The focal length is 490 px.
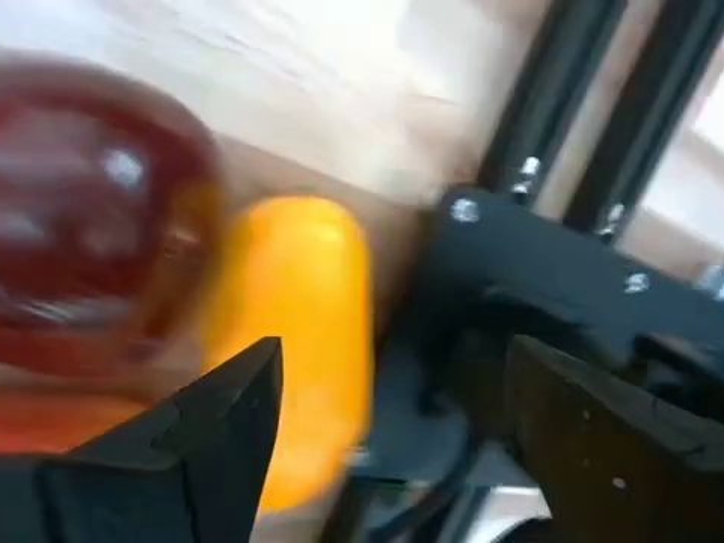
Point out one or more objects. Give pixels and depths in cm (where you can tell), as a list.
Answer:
- orange fruit [293, 332]: 14.8 cm
- dark red apple [29, 227]

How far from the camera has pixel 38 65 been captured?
13.2cm

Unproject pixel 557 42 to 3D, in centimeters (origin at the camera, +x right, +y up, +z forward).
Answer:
(7.2, 8.4, 18.3)

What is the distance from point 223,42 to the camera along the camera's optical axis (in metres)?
0.15

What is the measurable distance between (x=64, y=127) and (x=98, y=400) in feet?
0.31

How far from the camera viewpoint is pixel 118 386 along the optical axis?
6.68 inches

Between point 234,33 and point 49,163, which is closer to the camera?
point 49,163

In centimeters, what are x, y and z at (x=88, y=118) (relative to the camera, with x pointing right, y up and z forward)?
(-6.6, 3.7, 11.6)

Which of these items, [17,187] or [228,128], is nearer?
[17,187]

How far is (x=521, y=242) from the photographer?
0.18 meters

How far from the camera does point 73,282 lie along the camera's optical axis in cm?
12.0

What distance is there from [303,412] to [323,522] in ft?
0.34

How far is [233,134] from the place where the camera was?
160 millimetres

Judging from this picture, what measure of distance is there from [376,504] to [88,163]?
16.8cm

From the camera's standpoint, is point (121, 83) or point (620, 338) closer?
point (121, 83)

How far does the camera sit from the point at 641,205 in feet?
0.80

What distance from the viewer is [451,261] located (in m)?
0.18

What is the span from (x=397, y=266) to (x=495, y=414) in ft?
0.23
